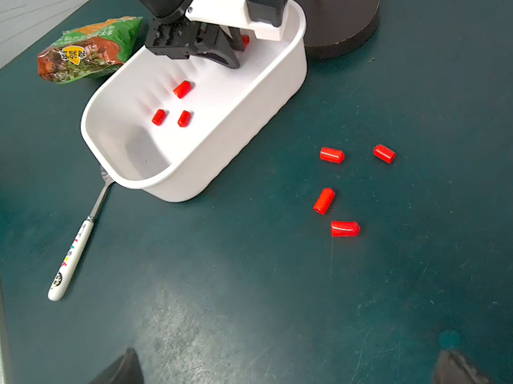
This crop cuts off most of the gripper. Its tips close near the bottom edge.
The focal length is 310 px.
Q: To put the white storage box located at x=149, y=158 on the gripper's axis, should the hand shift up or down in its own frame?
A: down
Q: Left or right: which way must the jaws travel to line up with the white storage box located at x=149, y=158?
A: left
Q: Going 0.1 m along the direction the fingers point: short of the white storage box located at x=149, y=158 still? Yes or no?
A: yes
